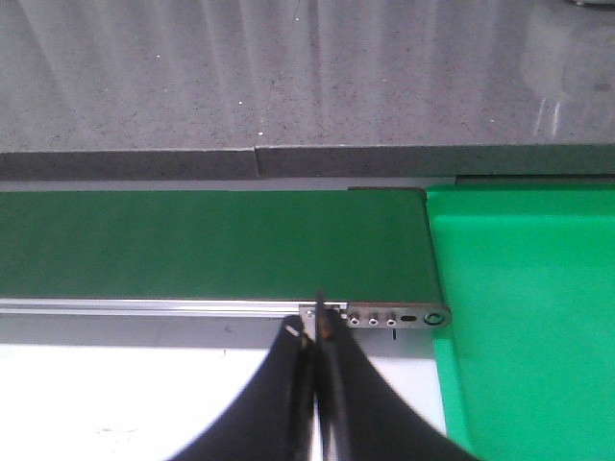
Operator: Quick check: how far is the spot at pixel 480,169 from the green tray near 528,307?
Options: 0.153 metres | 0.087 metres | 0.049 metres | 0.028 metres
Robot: 0.153 metres
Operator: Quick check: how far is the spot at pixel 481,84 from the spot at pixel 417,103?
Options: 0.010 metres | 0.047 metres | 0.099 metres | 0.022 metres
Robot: 0.099 metres
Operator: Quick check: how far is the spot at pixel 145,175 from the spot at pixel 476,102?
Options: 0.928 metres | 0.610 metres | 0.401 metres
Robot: 0.401 metres
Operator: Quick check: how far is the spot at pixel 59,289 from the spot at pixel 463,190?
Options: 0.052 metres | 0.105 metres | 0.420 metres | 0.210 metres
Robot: 0.420 metres
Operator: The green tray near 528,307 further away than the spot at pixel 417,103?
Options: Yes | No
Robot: No
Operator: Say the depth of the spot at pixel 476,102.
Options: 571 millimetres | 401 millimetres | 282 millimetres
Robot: 571 millimetres
